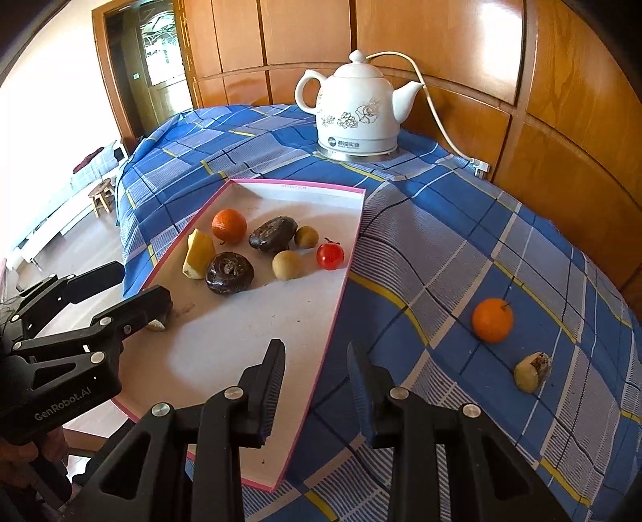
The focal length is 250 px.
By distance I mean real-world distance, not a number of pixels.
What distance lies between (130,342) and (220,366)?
113 millimetres

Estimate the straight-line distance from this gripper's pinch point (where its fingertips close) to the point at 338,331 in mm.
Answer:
74

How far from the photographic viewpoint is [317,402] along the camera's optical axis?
0.167 metres

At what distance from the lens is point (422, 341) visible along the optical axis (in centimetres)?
18.4

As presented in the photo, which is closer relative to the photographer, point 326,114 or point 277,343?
point 277,343

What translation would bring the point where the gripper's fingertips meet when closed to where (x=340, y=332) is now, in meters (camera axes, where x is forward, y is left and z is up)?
(0.071, -0.020, -0.007)

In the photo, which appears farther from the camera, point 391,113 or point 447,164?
point 447,164

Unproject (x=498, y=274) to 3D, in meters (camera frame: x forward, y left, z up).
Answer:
(0.233, -0.216, 0.007)

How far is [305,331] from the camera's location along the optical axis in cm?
20.0

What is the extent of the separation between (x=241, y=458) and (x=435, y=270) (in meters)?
0.249

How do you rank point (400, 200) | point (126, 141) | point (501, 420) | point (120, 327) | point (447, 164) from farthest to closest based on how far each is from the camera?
point (126, 141) → point (447, 164) → point (400, 200) → point (501, 420) → point (120, 327)

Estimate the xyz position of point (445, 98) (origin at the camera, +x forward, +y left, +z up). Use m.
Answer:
(0.335, -0.254, 0.355)

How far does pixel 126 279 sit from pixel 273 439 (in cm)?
28.3

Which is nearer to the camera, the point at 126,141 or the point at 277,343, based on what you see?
the point at 277,343

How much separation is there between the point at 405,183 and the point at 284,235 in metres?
0.214

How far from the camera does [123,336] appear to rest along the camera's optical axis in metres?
0.095

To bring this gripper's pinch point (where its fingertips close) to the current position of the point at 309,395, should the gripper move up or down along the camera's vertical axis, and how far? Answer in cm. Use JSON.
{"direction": "down", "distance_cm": 3.5}

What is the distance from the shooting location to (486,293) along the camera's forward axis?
0.219 meters

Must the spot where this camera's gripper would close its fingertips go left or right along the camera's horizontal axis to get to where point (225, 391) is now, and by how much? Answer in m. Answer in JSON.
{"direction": "left", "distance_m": 0.033}

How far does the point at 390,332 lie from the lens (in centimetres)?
18.0

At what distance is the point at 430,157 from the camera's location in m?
0.404

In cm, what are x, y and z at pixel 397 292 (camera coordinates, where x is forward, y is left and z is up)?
(20.1, -7.0, -1.0)

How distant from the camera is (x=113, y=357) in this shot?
76 mm

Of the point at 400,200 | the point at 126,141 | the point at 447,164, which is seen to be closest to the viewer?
the point at 400,200

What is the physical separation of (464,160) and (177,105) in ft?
14.232

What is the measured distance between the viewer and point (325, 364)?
185 mm

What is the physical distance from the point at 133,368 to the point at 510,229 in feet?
1.648
